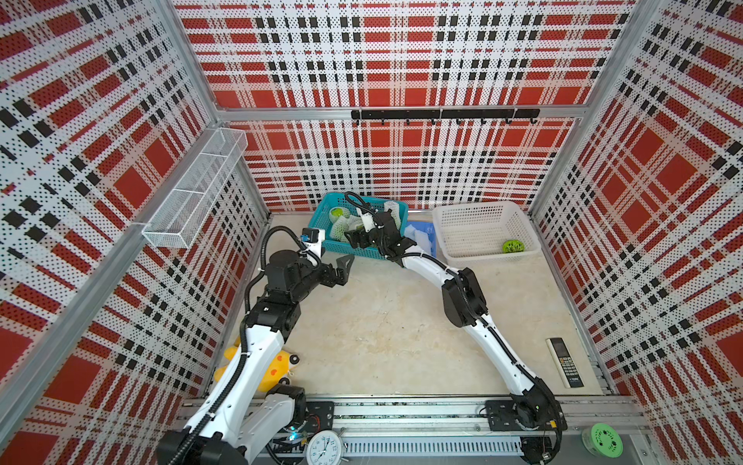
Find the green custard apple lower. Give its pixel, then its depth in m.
(509, 246), 1.031 m
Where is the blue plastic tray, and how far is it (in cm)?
(425, 226), 113.5 cm
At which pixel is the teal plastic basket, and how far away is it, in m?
(322, 204), 1.138 m
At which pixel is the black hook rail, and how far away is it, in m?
(360, 114), 0.895 m
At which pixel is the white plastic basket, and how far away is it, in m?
(477, 232), 1.150 m
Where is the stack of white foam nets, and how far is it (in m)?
(420, 238), 1.099 m
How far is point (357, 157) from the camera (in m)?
1.08
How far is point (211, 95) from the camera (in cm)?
86.8
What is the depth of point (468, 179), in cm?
117.0
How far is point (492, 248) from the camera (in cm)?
110.7
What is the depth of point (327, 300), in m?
0.97
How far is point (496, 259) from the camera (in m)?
1.00
